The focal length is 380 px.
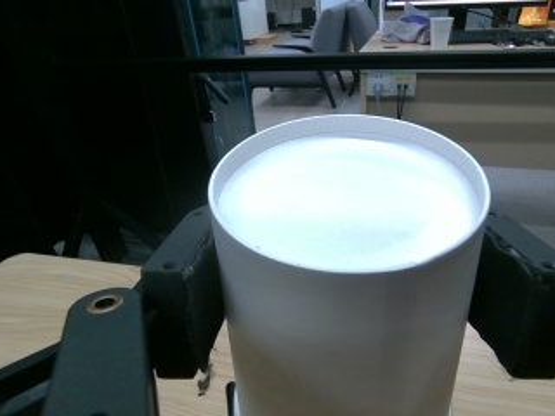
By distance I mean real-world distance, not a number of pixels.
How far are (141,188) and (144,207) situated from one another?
8.8 cm

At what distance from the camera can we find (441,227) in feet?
0.226

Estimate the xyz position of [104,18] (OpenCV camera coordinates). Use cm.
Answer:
(-51.1, -56.7, 116.5)

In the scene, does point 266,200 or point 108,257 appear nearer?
point 266,200

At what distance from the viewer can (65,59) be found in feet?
4.115

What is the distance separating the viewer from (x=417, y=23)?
1.385 m

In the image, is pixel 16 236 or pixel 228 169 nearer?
pixel 228 169

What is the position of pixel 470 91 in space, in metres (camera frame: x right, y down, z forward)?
(0.665, -0.404, 1.238)

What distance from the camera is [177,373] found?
7.6 cm

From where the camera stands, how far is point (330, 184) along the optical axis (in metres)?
0.082

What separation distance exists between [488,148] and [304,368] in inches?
58.25

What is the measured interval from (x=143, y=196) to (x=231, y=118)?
0.548 m

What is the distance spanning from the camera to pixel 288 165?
88 millimetres

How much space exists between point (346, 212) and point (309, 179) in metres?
0.013

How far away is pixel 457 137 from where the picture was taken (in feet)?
4.377

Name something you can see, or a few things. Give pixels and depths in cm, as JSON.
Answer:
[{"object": "white cylindrical cup", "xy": [347, 286], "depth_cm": 5.9}]

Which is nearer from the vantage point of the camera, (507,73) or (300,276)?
(300,276)

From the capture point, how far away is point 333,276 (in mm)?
59
